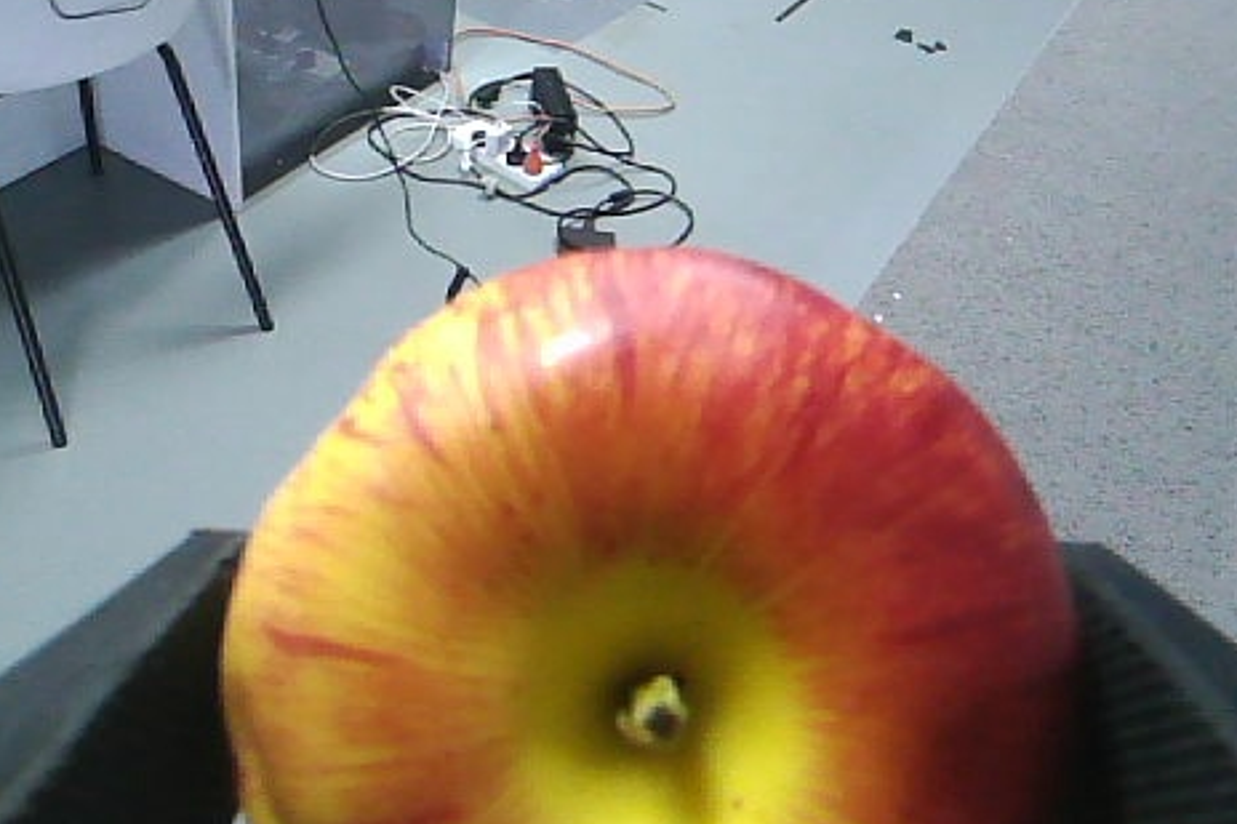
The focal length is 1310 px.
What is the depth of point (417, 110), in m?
2.532
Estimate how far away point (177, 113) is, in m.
2.142
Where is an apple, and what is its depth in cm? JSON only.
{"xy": [654, 636], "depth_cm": 9.8}
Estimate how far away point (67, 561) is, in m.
1.637
